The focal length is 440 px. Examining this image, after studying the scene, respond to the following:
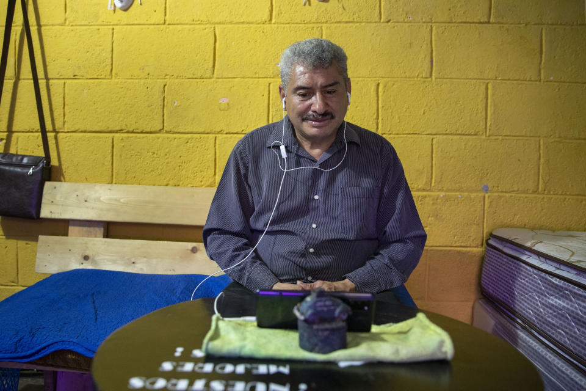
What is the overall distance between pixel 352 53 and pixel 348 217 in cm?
107

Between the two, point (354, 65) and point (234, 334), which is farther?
point (354, 65)

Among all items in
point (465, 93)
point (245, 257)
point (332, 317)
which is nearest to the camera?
point (332, 317)

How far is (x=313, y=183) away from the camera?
1.77 meters

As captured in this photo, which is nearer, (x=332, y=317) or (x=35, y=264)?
(x=332, y=317)

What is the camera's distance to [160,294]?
203 cm

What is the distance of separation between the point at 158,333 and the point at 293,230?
0.78 metres

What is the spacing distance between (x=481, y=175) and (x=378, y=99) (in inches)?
27.0

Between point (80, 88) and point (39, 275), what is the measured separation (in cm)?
111

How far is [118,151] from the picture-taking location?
2521mm

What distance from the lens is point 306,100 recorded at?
67.2 inches

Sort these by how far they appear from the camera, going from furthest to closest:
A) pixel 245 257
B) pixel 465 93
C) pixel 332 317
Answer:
pixel 465 93 > pixel 245 257 > pixel 332 317

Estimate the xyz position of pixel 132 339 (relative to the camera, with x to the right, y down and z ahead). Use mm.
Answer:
(-360, 323, 995)

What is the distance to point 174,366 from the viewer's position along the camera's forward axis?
87cm

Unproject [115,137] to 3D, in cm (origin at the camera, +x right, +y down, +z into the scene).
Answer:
(-101, -33, 253)

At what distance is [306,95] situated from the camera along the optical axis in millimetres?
1702

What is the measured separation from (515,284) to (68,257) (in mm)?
2292

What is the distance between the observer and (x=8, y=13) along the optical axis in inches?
95.4

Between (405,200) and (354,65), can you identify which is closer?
(405,200)

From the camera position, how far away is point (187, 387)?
79cm

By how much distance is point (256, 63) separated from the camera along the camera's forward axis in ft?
7.95

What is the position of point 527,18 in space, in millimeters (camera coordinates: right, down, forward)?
(1234, -933, 2338)

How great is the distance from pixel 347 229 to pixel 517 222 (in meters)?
1.20
